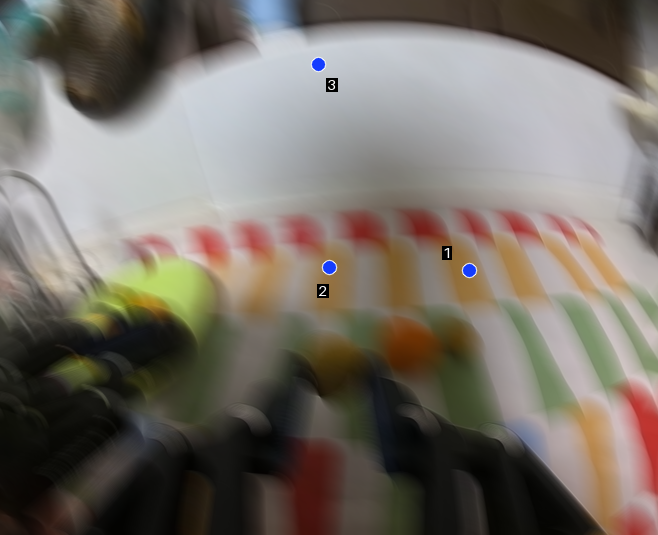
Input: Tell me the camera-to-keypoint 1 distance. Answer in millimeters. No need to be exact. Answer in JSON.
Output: {"result_mm": 270}
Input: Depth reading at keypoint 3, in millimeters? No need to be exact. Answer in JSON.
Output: {"result_mm": 252}
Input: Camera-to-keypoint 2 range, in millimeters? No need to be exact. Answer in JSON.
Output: {"result_mm": 306}
